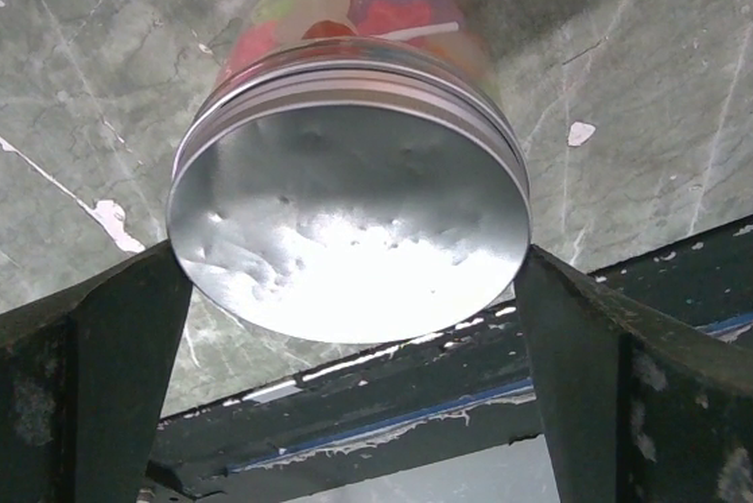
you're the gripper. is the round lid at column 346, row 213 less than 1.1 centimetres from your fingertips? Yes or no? no
